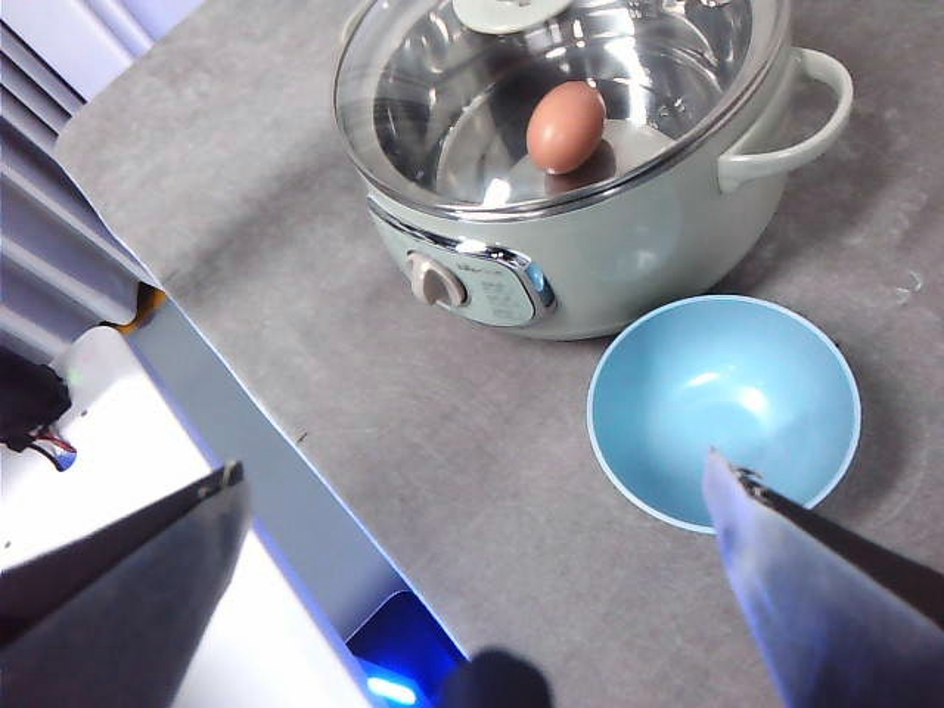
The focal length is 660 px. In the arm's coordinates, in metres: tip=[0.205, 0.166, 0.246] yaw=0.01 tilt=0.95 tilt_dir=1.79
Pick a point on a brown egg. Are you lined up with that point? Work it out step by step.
Brown egg: at (565, 126)
Where the gripper would land, going straight down: (608, 651)
Error right in the image ≈ 0.010 m, ignoring height (the point only appears left of the landing spot because of the viewpoint)
Error up in the image ≈ 0.262 m
Image right, in the arm's axes = (cos(yaw), sin(yaw)) = (cos(0.01), sin(0.01)) = (1.000, 0.010)
Image up, in the arm's axes = (-sin(yaw), cos(yaw)) = (-0.010, 1.000)
Move = error right × image right + error up × image up = 0.010 × (1.000, 0.010) + 0.262 × (-0.010, 1.000) = (0.007, 0.262) m
Target = tip + move = (0.205, 0.166) + (0.007, 0.262) = (0.212, 0.428) m
Length of the move = √(0.007² + 0.262²) = 0.262 m
Lined up (within 0.02 m)? 0.262 ≥ 0.02, so no
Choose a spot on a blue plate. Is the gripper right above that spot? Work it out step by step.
Blue plate: at (732, 375)
Where the gripper would land, going straight down: (608, 651)
Error right in the image ≈ 0.080 m
Error up in the image ≈ 0.129 m
Image right, in the arm's axes = (cos(yaw), sin(yaw)) = (cos(0.01), sin(0.01)) = (1.000, 0.010)
Image up, in the arm's axes = (-sin(yaw), cos(yaw)) = (-0.010, 1.000)
Move = error right × image right + error up × image up = 0.080 × (1.000, 0.010) + 0.129 × (-0.010, 1.000) = (0.079, 0.130) m
Target = tip + move = (0.205, 0.166) + (0.079, 0.130) = (0.284, 0.296) m
Length of the move = √(0.079² + 0.130²) = 0.152 m
Lined up (within 0.02 m)? 0.152 ≥ 0.02, so no
